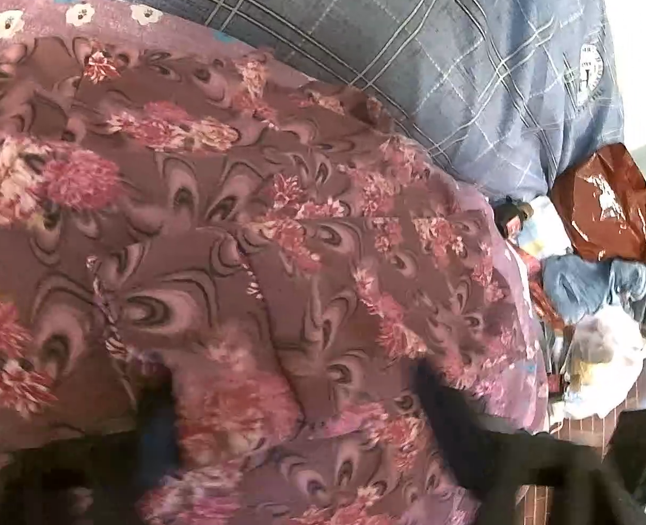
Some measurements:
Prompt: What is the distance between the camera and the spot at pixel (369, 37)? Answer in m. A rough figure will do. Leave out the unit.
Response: 0.25

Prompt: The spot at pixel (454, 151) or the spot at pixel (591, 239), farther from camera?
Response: spot at pixel (591, 239)

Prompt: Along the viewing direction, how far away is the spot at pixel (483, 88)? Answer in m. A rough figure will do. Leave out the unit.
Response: 0.32

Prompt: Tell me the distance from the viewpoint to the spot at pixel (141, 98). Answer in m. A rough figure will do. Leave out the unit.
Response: 0.14

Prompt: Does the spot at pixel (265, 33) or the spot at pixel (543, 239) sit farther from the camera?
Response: spot at pixel (543, 239)

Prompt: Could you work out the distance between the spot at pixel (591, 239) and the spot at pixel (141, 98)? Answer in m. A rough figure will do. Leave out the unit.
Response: 0.75

